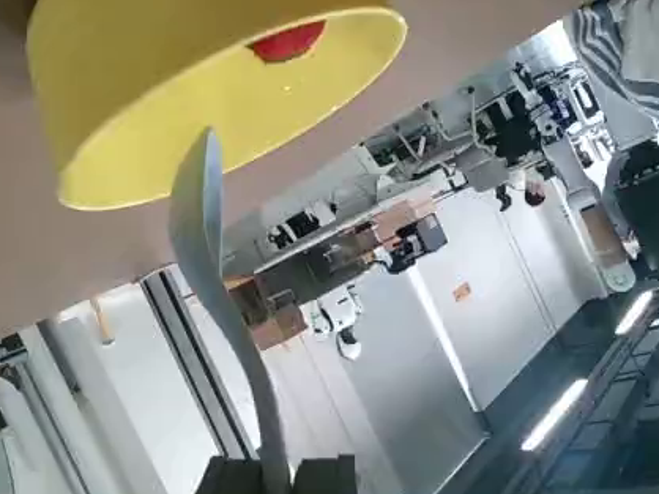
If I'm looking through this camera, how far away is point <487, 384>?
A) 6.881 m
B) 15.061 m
A
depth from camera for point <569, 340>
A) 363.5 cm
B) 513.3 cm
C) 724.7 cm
C
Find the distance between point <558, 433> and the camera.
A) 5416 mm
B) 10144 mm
A
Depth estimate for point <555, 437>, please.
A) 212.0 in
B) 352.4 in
A
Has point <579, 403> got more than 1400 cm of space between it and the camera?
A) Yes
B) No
B
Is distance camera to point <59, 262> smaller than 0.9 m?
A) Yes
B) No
A
